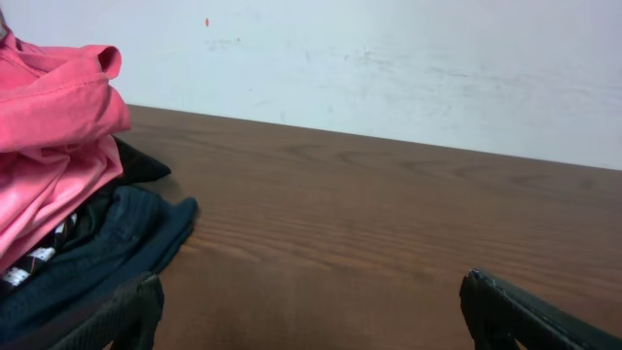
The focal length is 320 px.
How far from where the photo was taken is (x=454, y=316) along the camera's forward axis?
0.960 feet

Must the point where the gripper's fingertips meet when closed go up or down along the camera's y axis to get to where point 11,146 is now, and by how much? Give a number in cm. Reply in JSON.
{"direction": "up", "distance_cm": 5.2}

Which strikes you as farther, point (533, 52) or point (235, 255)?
point (533, 52)

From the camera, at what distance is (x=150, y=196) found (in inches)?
12.02

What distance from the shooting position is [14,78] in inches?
9.48

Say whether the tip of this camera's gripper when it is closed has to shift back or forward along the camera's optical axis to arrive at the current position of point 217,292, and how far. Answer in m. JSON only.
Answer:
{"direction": "forward", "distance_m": 0.187}

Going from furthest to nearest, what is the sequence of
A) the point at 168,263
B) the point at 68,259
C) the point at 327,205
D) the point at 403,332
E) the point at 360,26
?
the point at 360,26, the point at 327,205, the point at 168,263, the point at 403,332, the point at 68,259

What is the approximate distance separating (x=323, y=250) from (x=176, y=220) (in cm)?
16.0

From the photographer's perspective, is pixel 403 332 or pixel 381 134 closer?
pixel 403 332

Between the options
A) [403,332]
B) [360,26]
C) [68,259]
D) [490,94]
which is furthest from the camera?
[490,94]

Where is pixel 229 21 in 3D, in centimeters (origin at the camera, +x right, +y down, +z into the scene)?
(-14.3, -26.2, 53.4)

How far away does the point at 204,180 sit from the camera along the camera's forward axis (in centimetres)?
42.8

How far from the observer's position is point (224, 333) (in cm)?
25.0

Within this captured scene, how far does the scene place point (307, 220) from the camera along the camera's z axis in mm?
384

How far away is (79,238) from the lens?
248 mm

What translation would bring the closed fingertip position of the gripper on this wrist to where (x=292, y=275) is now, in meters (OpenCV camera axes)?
(-0.020, 0.064, 0.214)

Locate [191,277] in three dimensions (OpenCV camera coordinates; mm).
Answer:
(-113, 95, 292)

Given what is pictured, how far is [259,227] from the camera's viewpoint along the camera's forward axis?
361 millimetres

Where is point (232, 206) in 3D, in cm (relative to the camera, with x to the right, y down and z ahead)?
(-9.9, 3.8, 38.8)

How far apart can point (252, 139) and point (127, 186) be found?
0.890 feet

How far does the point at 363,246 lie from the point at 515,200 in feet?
0.949

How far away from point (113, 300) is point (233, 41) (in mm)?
553

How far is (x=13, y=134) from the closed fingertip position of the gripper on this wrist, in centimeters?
21.9

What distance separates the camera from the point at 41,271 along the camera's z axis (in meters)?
0.225

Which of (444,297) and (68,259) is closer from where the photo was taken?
(68,259)

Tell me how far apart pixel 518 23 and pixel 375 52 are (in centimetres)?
23.5

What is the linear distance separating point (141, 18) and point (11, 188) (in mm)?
436
